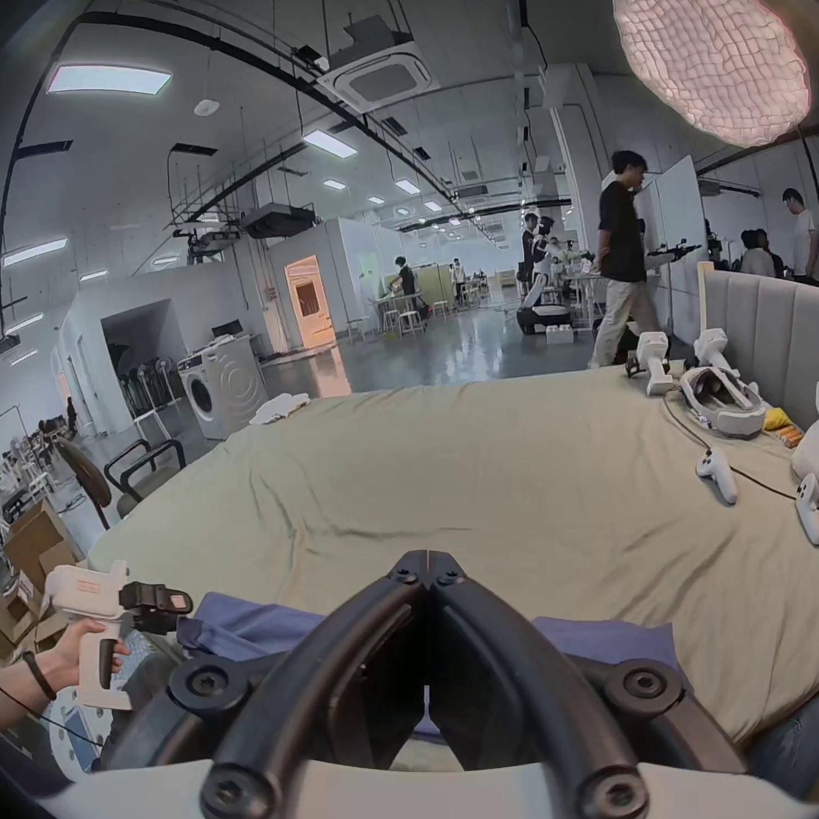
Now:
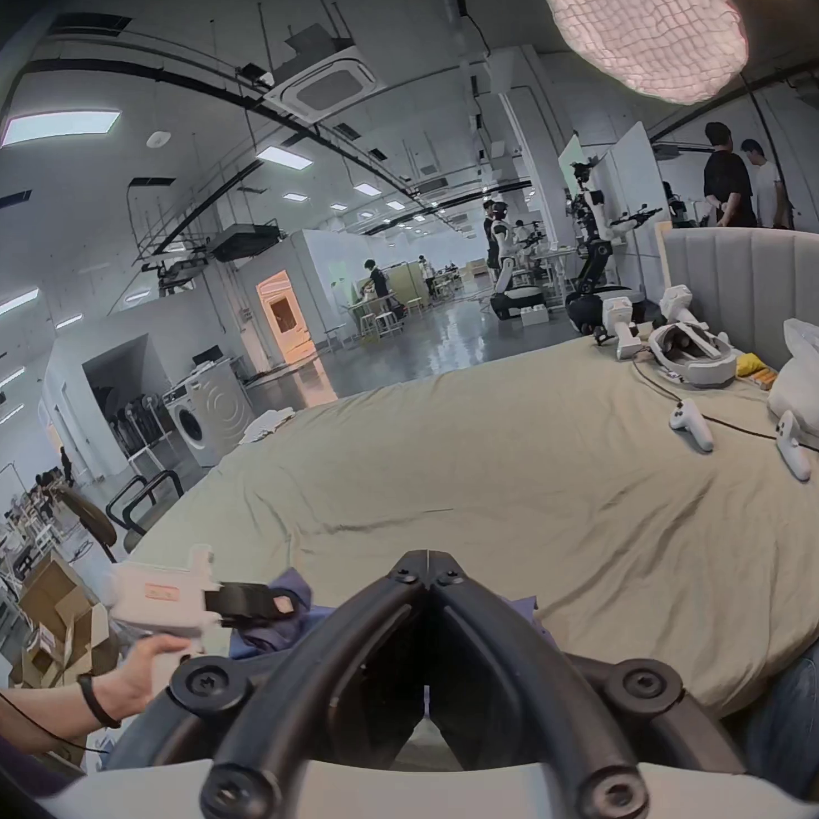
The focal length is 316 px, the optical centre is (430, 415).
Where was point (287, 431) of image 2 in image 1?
[300, 418]
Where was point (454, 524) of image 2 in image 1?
[471, 546]
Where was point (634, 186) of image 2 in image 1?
[675, 219]
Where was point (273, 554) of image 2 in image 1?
[275, 550]
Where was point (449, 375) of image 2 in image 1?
[474, 386]
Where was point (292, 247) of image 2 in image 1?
[325, 233]
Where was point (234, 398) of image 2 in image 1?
[249, 375]
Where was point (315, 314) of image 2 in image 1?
[340, 302]
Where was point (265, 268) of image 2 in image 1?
[295, 250]
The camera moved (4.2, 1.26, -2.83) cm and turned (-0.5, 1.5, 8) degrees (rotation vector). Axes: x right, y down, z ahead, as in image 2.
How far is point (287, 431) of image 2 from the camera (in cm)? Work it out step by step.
Match in image 1: (300, 418)
Lens distortion: too large to triangulate
Estimated depth ≈ 123.3 cm
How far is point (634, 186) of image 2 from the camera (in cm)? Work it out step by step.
Match in image 1: (675, 219)
Lens distortion: too large to triangulate
Estimated depth ≈ 203.4 cm
